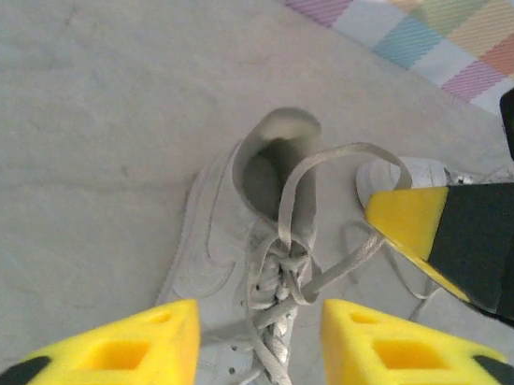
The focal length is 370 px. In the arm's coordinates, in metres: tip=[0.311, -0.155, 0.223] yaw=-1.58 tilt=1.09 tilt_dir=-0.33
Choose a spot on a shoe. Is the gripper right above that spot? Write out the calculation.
Shoe: pixel (243, 259)
Spot straight below the gripper: (100, 369)
Gap right in the image ≈ 0.055 m
Gap up in the image ≈ 0.059 m
Image right, in the arm's axes = (cos(yaw), sin(yaw)) = (cos(-1.58), sin(-1.58)) = (-0.009, -1.000)
Image up, in the arm's axes = (-sin(yaw), cos(yaw)) = (1.000, -0.009)
Move = gap right × image right + gap up × image up = 0.055 × (-0.009, -1.000) + 0.059 × (1.000, -0.009) = (0.059, -0.056) m
Goal = tip + move = (0.311, -0.155) + (0.059, -0.056) = (0.370, -0.211) m
Distance to move = √(0.059² + (-0.056)²) = 0.081 m
Lined up (within 0.02 m)? 0.081 ≥ 0.02, so no
